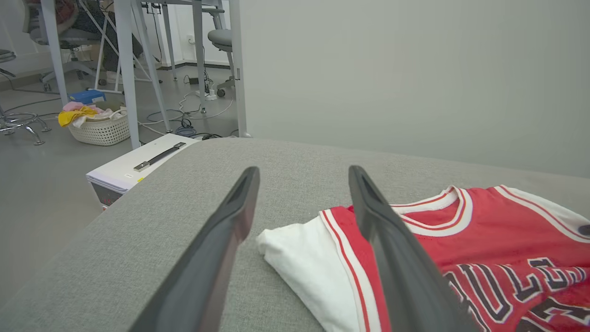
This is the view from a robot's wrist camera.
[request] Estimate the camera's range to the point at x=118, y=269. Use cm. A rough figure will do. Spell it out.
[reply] twenty-three centimetres
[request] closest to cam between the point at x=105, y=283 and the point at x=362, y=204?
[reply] the point at x=362, y=204
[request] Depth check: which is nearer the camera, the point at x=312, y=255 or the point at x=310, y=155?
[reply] the point at x=312, y=255
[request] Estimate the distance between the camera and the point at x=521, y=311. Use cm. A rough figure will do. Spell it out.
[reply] nineteen centimetres
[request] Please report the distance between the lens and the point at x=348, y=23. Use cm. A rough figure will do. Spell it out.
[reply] fifty-six centimetres
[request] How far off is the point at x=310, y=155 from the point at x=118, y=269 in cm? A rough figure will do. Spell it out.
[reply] thirty-two centimetres
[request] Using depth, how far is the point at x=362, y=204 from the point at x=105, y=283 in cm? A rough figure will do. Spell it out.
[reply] twenty-seven centimetres
